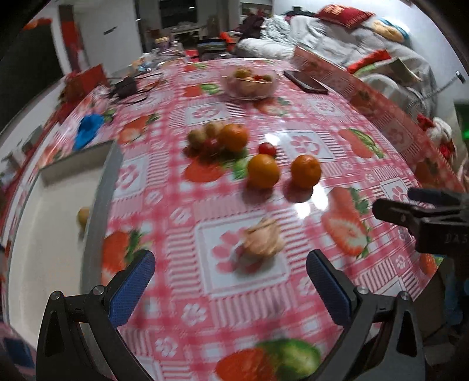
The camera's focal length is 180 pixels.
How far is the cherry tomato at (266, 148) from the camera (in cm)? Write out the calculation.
Actual span ≈ 2.1 cm
Opposite edges: (258, 146), (276, 151)
Apparent span = √((276 - 258)² + (151 - 146)²) = 19 px
Depth = focal length × actual span / apparent span = 180 × 2.1 / 19 = 19.9 cm
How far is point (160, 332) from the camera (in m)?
0.112
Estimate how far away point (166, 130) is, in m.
0.259
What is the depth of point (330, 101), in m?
0.329
